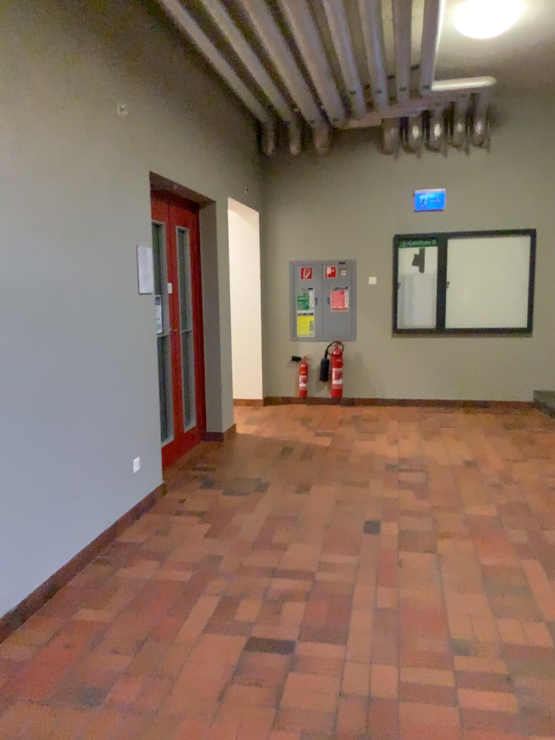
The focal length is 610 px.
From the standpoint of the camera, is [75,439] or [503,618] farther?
[75,439]

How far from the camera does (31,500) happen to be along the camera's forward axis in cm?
273

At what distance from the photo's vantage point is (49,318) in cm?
284

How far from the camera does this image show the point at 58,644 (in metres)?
2.47

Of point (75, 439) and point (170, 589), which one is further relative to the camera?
point (75, 439)

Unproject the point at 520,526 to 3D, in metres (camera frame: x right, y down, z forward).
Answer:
(1.44, 0.97, 3.60)

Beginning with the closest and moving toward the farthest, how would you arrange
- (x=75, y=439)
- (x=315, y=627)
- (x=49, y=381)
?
(x=315, y=627), (x=49, y=381), (x=75, y=439)

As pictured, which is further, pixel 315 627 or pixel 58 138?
pixel 58 138

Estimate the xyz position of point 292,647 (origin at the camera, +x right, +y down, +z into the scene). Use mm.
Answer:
(62, 1138, 2434)

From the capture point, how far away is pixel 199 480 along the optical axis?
4.62 meters

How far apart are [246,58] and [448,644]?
13.5 ft

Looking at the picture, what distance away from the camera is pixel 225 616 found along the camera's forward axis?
2670mm

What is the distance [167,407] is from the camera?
4586 millimetres

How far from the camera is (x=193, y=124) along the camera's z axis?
15.8 feet

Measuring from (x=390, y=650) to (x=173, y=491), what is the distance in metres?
2.28

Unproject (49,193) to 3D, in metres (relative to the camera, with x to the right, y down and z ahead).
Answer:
(-1.05, -0.78, 2.82)

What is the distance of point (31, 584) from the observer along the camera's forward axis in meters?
2.71

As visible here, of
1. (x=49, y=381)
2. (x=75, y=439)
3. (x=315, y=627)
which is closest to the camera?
(x=315, y=627)

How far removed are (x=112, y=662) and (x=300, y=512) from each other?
5.78ft

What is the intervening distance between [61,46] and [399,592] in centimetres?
305

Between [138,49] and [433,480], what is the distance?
139 inches

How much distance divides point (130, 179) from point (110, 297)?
79 centimetres

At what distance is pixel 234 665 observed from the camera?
2.33 m
